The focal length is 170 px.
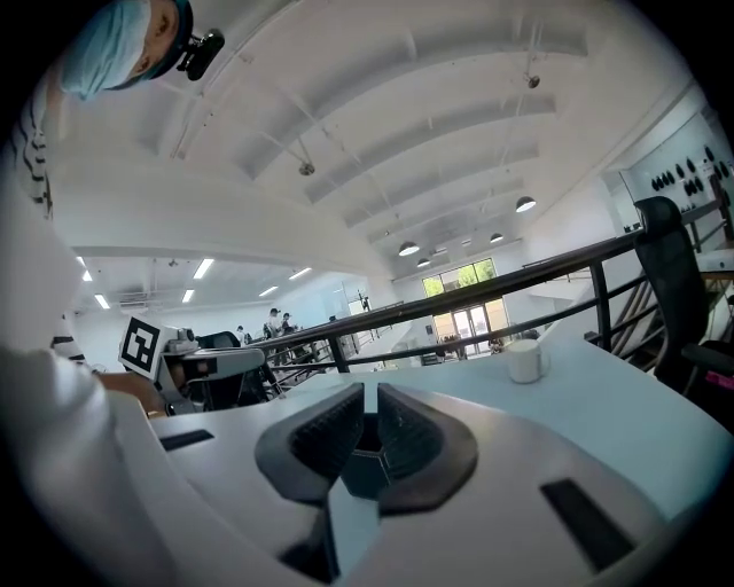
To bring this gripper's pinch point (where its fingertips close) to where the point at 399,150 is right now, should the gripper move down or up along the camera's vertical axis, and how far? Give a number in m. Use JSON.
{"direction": "up", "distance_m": 2.886}

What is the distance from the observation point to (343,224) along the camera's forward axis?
500.1 centimetres

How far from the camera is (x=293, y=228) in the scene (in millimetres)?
3331

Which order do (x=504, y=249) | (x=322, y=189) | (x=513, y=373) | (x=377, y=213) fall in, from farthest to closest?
(x=504, y=249) → (x=377, y=213) → (x=322, y=189) → (x=513, y=373)

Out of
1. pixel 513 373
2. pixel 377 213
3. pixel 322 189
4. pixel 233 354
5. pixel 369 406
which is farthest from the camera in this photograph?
pixel 377 213

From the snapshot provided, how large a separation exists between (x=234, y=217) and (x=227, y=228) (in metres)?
0.265

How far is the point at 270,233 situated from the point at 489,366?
3501 millimetres

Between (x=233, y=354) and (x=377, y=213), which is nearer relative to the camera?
(x=233, y=354)

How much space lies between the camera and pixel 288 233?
3.204 meters

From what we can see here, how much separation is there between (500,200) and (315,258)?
620.6cm

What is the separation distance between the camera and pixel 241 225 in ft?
7.443

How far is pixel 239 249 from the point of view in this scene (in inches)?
86.10

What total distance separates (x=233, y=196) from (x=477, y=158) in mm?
5326

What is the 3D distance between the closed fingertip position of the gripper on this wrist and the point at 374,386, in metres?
0.626

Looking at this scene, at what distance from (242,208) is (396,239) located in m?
5.178

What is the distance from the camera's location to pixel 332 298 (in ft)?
21.120

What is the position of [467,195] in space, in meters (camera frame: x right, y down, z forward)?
(3.072, -3.192, 4.568)

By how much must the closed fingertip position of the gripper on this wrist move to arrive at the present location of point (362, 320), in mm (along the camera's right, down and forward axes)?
(-27, 71, 795)

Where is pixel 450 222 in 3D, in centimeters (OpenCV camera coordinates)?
(293.2, -269.3, 569.4)

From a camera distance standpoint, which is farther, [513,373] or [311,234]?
[311,234]

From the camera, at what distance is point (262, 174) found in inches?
88.86

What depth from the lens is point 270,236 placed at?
2.793 m

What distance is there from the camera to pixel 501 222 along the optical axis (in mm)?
5332

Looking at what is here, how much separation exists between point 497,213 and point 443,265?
2877 millimetres

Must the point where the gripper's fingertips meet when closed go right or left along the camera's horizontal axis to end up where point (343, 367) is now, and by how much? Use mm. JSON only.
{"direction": "left", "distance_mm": 154}

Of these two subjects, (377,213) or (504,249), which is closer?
(377,213)

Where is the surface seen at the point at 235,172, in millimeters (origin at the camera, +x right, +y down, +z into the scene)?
(-2153, -2005, 2016)
